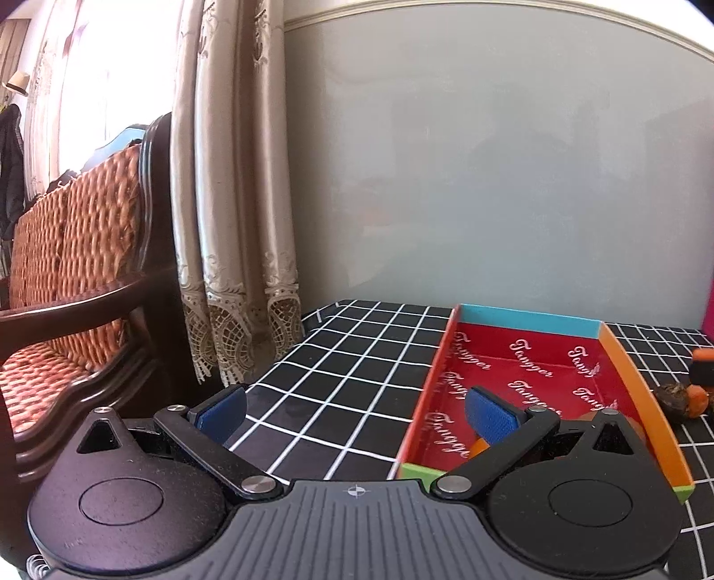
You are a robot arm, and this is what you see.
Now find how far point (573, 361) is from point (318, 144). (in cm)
52.9 centimeters
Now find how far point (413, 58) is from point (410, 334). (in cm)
45.7 centimeters
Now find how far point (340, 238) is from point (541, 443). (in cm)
54.9 centimeters
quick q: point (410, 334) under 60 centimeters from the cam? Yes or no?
yes
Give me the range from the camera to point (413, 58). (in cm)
44.3 centimeters
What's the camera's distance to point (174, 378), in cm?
59.8 centimeters
